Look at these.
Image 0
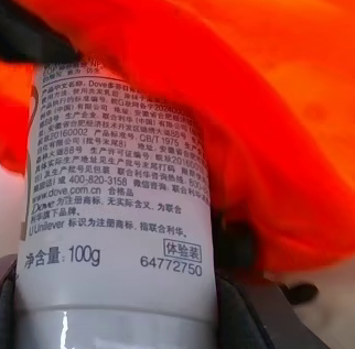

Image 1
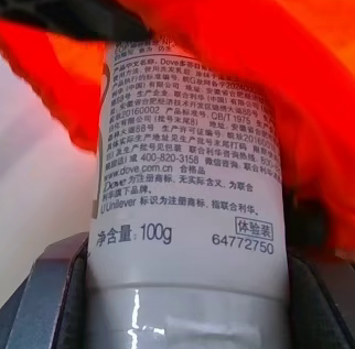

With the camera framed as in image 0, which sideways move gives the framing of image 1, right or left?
left

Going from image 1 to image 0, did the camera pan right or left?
right

